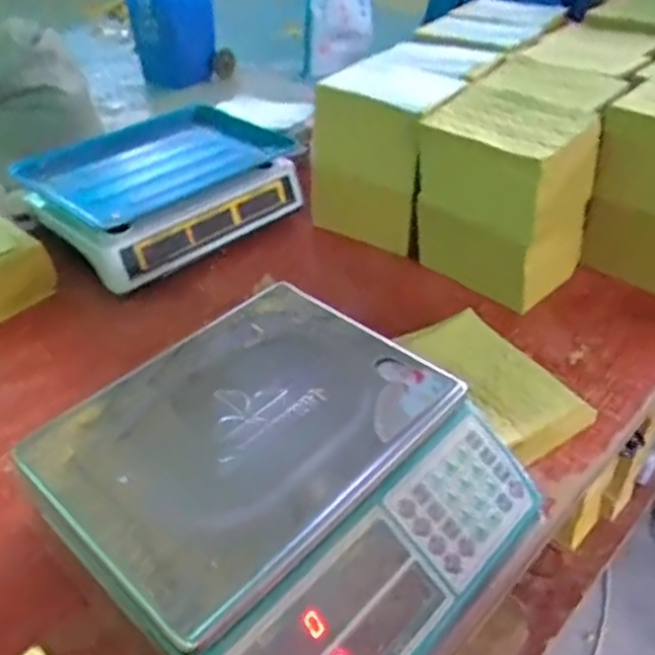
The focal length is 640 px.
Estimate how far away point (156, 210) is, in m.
0.853
